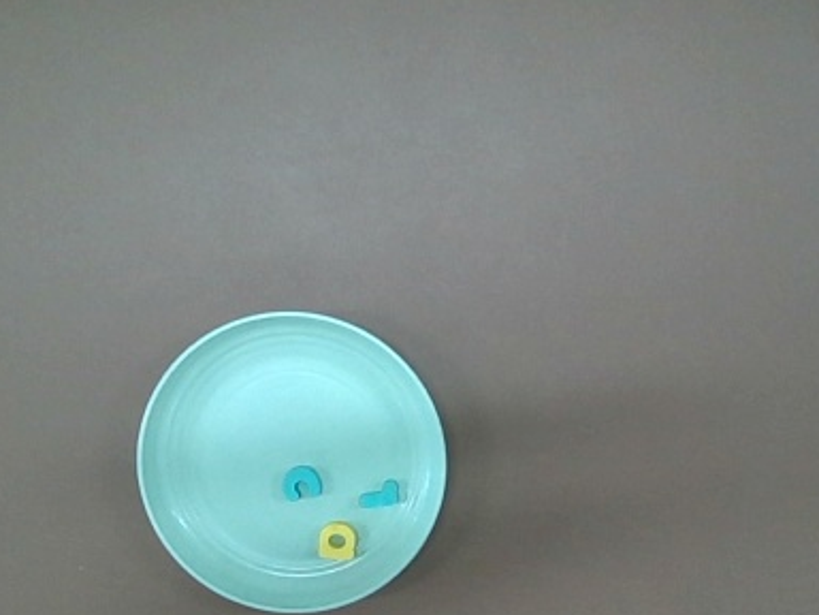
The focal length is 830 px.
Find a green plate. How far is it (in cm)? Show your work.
Position in the image: (280, 391)
Edge pixels: (137, 462), (444, 462)
Apparent span = 444 - 137 = 307 px
Real span: about 19.7 cm
Depth = focal length * real span / apparent span = 830 * 19.7 / 307 = 53.3 cm
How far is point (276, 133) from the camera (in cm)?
51.7
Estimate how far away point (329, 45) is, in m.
0.51
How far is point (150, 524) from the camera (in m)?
0.56
